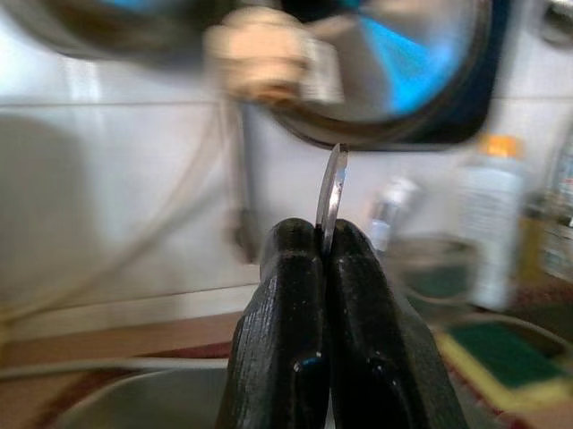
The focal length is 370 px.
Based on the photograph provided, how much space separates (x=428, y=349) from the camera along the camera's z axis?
0.203 ft

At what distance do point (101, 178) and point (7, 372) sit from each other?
219 millimetres

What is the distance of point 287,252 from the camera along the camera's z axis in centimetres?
7.8

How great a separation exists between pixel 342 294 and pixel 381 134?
377mm

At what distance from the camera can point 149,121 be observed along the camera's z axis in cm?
40.4

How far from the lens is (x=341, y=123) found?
39.3 cm

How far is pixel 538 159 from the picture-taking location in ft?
1.834

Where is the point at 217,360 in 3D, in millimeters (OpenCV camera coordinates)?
(-82, 166, 398)

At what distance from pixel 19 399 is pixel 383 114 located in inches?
17.99

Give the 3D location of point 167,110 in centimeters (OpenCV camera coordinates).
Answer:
(-13.9, -11.5, 40.5)

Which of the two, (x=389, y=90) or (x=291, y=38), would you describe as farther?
(x=389, y=90)

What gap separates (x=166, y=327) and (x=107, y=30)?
1.099 ft

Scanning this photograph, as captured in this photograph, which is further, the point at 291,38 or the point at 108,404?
the point at 108,404

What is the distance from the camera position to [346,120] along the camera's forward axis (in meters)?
0.388

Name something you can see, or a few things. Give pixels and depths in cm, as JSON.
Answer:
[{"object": "spoon", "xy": [331, 192], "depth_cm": 8.4}]

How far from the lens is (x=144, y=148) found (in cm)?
40.9

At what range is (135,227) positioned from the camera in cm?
42.5
